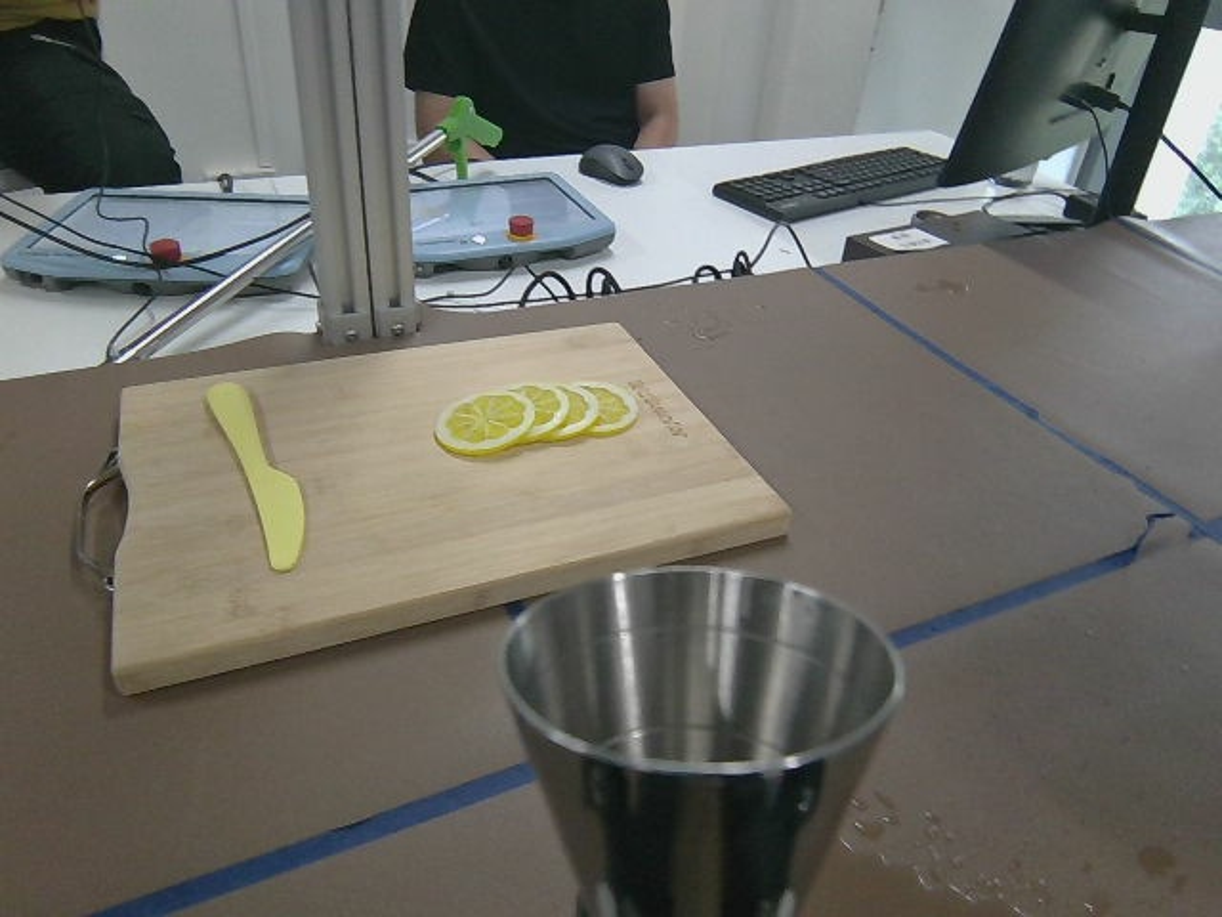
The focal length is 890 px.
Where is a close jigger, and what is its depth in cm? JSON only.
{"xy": [701, 707], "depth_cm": 14.0}
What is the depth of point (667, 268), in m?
1.042
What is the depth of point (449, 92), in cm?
157.8
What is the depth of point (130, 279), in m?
0.875
